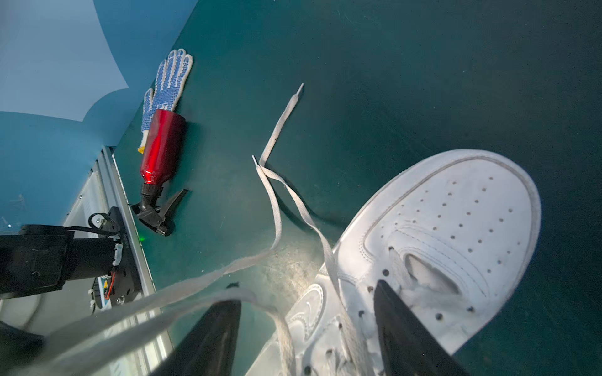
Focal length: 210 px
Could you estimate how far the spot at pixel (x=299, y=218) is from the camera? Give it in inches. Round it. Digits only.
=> 9
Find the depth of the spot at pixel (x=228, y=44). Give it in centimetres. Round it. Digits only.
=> 38
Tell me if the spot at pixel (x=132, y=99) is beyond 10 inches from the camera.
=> yes
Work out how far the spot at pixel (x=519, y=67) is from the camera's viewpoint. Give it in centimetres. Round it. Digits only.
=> 17
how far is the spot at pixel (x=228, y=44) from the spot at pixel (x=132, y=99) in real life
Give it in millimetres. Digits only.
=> 354
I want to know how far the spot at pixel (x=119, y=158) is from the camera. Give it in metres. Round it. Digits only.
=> 0.51
